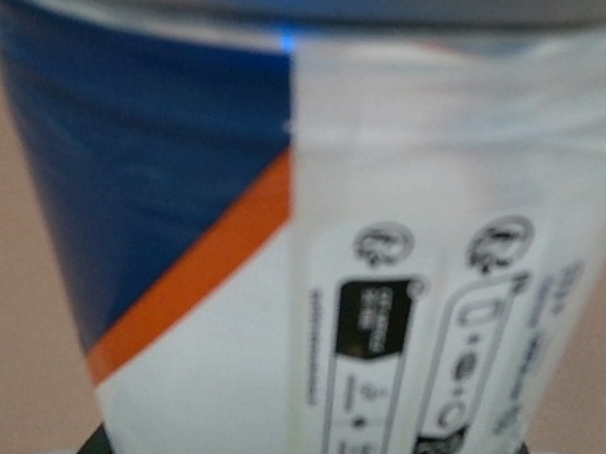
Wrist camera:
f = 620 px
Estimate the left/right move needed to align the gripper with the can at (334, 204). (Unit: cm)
0.9 to the right
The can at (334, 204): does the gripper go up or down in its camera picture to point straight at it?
up
